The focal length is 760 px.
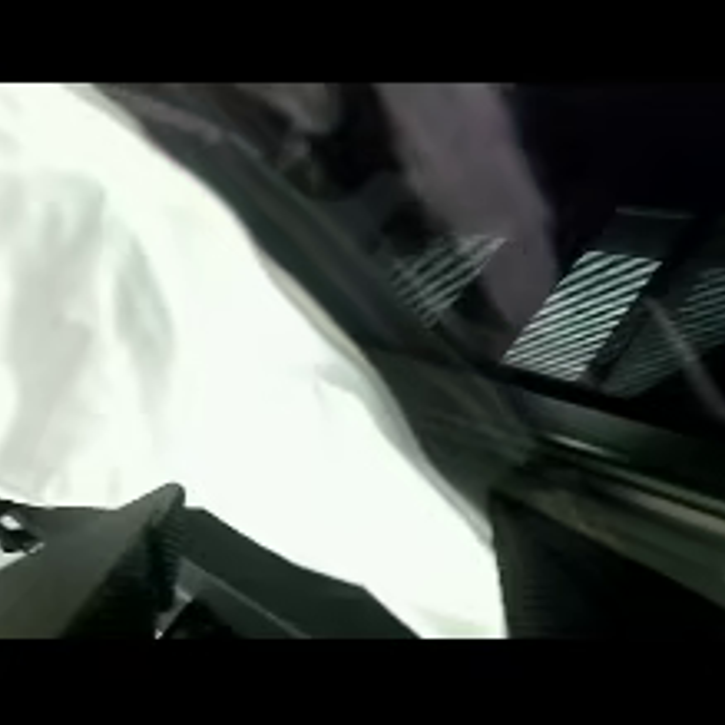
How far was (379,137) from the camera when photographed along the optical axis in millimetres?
118

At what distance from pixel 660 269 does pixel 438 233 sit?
0.03m

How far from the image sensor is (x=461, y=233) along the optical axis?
12.1 centimetres

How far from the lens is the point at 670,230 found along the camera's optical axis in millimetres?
101

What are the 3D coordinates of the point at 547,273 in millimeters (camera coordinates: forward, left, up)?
(117, -28, 13)

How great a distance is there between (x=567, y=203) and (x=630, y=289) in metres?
0.01

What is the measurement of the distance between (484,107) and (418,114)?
11 millimetres

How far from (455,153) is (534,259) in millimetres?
20

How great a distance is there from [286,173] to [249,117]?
11mm

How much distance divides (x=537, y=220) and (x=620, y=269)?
0.52 inches

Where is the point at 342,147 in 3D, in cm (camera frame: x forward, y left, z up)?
(12.4, 0.3, 3.4)

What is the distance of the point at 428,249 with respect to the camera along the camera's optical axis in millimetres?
127

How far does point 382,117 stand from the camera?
11.6 centimetres

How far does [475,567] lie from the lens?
16.2 centimetres

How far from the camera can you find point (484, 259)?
4.79 inches

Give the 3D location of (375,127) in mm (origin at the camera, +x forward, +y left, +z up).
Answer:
(117, -2, 35)

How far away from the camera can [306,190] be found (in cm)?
13.5

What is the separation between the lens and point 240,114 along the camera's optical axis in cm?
13.3
